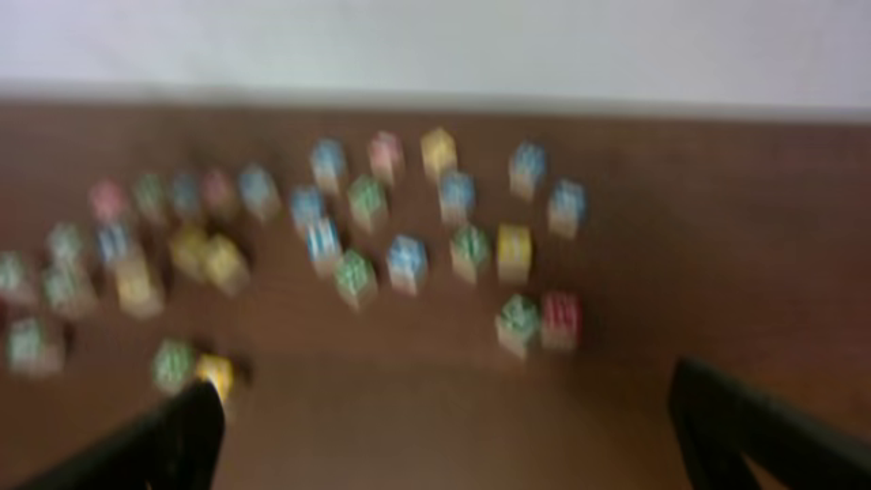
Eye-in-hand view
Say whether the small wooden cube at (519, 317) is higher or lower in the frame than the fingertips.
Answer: The small wooden cube at (519, 317) is higher in the frame.
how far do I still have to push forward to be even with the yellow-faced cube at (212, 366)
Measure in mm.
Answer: I'd say 252 millimetres.
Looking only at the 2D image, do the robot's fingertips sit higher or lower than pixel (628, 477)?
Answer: In the 2D image, the robot's fingertips appear higher than pixel (628, 477).
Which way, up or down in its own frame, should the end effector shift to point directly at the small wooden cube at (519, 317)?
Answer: It's down in the gripper's frame.
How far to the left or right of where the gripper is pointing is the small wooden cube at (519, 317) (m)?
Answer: Something like 0.079 metres right.
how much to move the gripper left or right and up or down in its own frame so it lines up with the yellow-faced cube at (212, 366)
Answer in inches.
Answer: Move 8.1 inches left and 8.0 inches down.
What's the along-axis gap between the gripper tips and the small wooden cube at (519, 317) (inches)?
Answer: About 10.6 inches along the axis.
